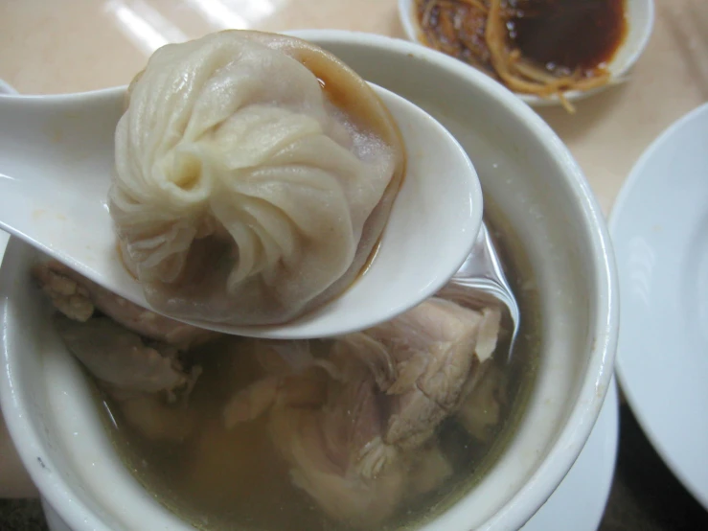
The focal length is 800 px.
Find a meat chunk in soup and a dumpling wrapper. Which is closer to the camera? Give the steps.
Meat chunk in soup: pixel (370, 406), depth ≈ 16.4 cm
Dumpling wrapper: pixel (250, 177), depth ≈ 12.1 cm
Compare the depths: 12.1 < 16.4
Answer: dumpling wrapper
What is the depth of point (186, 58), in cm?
12.5
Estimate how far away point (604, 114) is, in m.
0.207
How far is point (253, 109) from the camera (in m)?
0.125
